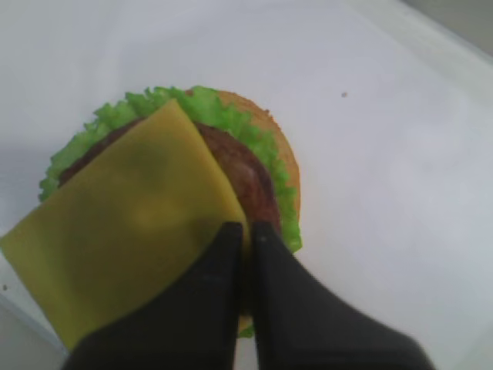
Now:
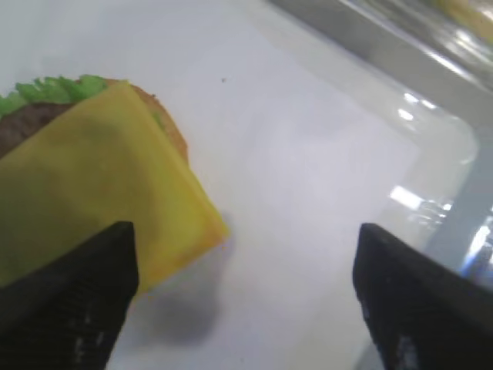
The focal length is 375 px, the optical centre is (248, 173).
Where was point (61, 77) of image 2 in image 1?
[172, 87]
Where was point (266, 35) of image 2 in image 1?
[402, 42]
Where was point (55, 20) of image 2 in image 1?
[165, 22]
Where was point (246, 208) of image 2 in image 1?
[361, 246]
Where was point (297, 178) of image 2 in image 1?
[427, 216]
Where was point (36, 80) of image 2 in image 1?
[146, 90]
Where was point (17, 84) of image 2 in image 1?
[127, 93]
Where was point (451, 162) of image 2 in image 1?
out of view
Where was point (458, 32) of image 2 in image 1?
out of view
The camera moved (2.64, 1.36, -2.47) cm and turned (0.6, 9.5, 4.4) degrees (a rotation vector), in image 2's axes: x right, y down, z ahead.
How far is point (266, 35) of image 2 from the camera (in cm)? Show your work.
Match in image 1: (402, 42)
Lens distortion: small
Corrected for the turn = (402, 42) rotated by (-0.6, -9.5, -4.4) degrees = (323, 44)
Parallax in x = 323 - 266 = 57 px
Pixels from centre = 323 - 248 = 75 px
Depth = (focal length × move right - pixels from centre × move ahead) / parallax = (375 × 2.64 - 75 × (-2.47)) / 57 = (990 - (-185.25)) / 57 = 1175.25 / 57 = 20.6 cm
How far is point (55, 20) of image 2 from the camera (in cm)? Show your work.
Match in image 1: (165, 22)
Lens distortion: small
Corrected for the turn = (165, 22) rotated by (-0.6, -9.5, -4.4) degrees = (85, 28)
Parallax in x = 85 - 55 = 30 px
Pixels from centre = 85 - 248 = -163 px
Depth = (focal length × move right - pixels from centre × move ahead) / parallax = (375 × 2.64 - (-163) × (-2.47)) / 30 = (990 - 402.61) / 30 = 587.39 / 30 = 19.6 cm
